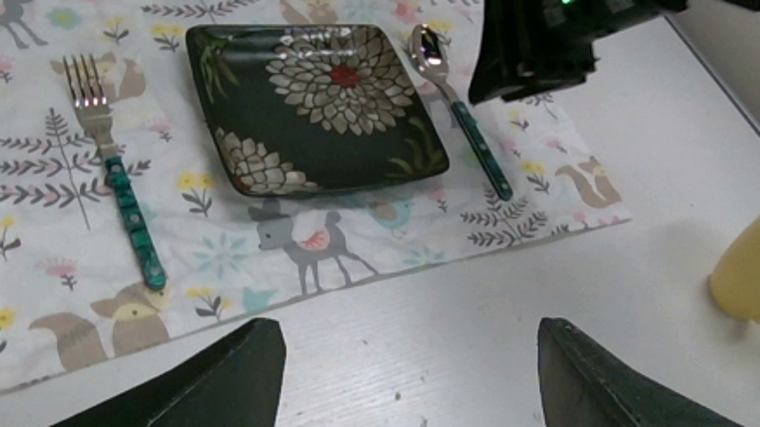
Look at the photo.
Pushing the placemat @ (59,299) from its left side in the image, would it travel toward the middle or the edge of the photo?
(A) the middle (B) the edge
A

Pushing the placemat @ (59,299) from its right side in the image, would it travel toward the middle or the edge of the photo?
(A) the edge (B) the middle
A

